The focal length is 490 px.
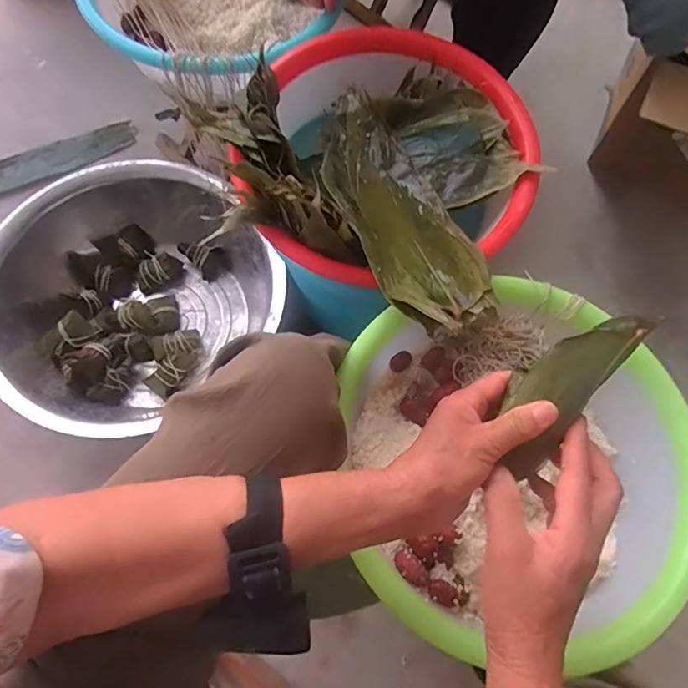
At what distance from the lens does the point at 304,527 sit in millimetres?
300

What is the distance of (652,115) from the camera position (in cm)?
82.1

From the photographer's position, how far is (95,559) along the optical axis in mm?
261

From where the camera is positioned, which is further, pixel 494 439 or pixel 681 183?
pixel 681 183

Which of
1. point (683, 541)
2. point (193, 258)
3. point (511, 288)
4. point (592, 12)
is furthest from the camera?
point (592, 12)

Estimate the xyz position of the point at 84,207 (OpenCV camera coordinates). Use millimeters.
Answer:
(-453, -238, 859)

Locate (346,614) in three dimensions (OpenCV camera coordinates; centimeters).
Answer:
(0.3, 41.6, 75.7)

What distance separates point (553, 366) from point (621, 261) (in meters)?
0.879

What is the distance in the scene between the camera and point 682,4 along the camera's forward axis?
0.775 m

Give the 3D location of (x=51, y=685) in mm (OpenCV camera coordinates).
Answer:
(-189, 220, 318)

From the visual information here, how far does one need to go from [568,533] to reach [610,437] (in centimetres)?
32.7

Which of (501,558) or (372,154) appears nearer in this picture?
(501,558)

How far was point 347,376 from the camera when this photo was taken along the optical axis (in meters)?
0.497

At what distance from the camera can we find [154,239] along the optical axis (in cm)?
104.3

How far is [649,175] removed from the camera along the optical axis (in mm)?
1049

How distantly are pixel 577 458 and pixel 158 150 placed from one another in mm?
1054

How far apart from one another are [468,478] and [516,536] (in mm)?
43

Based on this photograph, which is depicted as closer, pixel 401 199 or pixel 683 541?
pixel 683 541

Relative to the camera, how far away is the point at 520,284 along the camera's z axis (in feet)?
1.795

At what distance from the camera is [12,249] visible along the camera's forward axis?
2.708 ft

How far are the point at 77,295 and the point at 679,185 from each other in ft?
3.968

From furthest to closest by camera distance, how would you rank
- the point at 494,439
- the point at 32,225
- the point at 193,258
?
the point at 193,258, the point at 32,225, the point at 494,439

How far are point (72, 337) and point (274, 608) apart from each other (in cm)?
68.2
